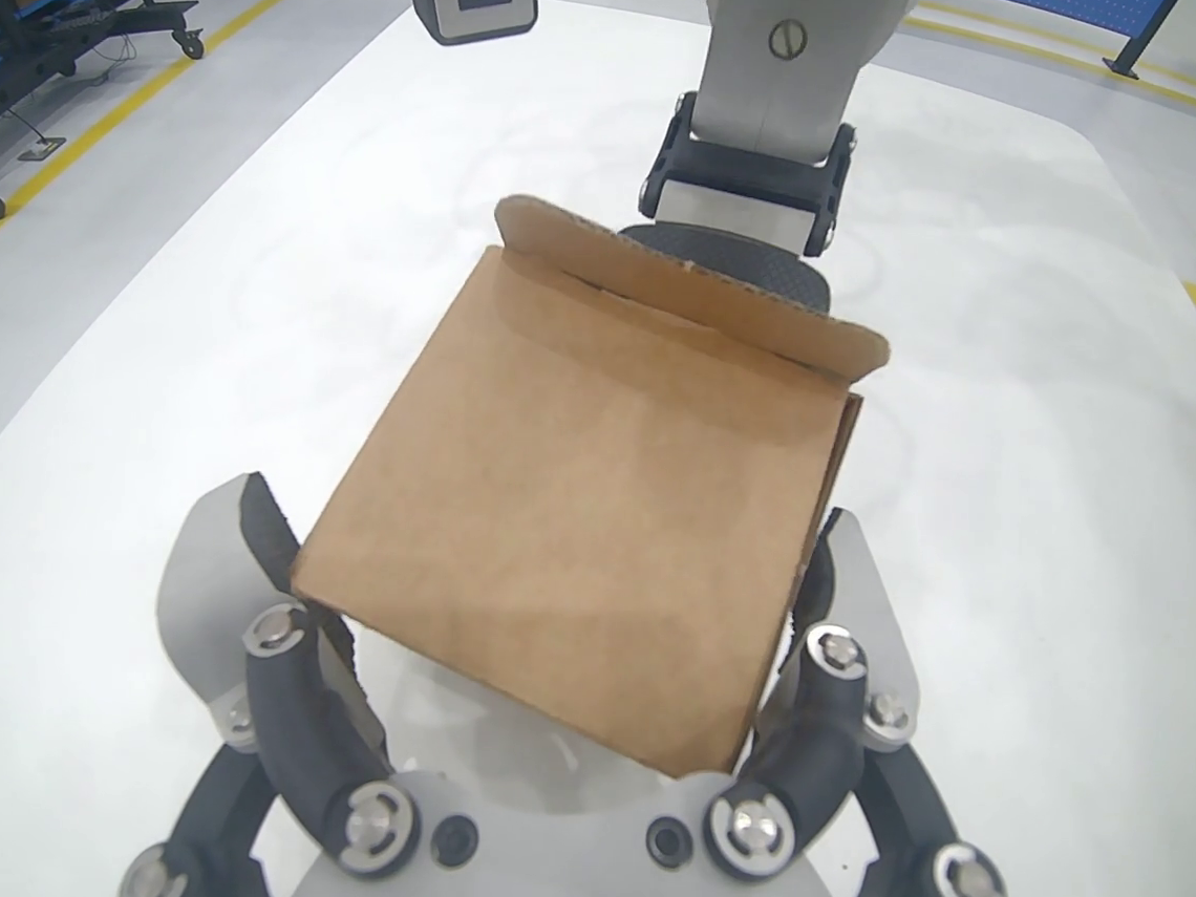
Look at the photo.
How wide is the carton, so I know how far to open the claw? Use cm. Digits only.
8.9
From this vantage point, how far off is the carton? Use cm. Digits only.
9.7
